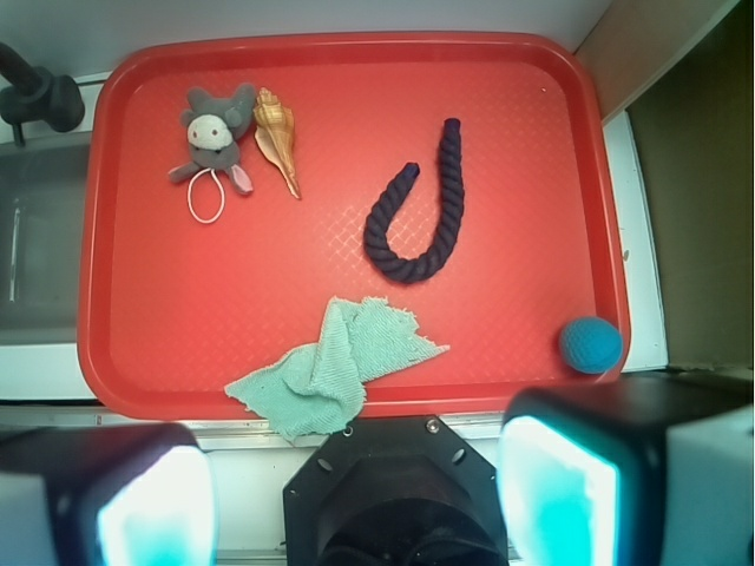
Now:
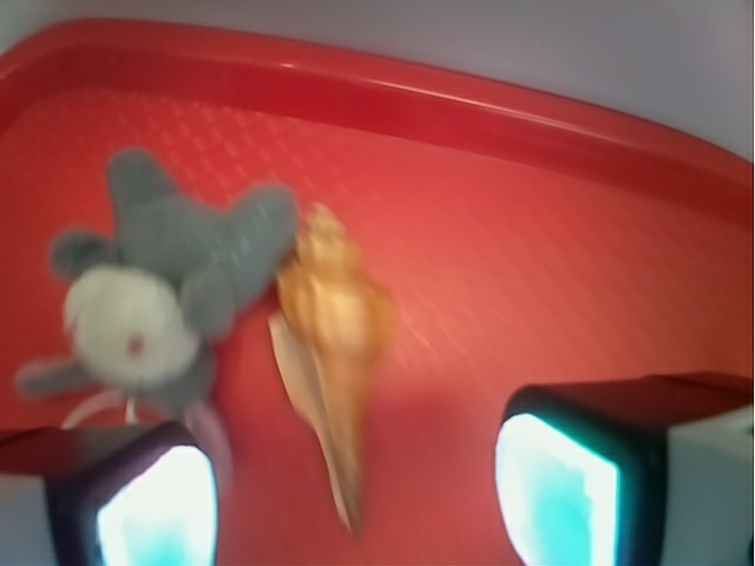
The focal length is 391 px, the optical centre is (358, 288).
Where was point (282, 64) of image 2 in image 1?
[239, 47]
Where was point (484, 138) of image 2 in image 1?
[324, 57]
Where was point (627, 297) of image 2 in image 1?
[395, 104]
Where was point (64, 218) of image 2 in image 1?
[168, 124]
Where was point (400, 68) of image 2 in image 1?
[285, 38]
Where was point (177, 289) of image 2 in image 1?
[223, 118]
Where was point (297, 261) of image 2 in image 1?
[257, 103]
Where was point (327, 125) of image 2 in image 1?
[263, 68]
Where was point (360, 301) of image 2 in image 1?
[278, 108]
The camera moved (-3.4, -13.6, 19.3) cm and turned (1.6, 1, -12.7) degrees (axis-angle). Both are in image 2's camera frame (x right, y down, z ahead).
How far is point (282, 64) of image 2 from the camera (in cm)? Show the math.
Match in image 1: (239, 47)
Lens distortion: too large to triangulate
Depth ~ 12.1 cm
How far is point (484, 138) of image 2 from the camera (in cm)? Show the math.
Match in image 1: (324, 57)
Lens distortion: small
Without the rotation = (324, 57) rotated by (-1.6, -1, 12.7) degrees = (367, 69)
Parallax in x = 367 - 484 = -117 px
Pixels from centre = 367 - 358 = 9 px
Depth = (focal length * move right - pixels from centre * move ahead) / parallax = (391 * (-3.4) - 9 * 19.3) / (-117) = (-1329.4 - 173.7) / (-117) = -1503.1 / (-117) = 12.8 cm
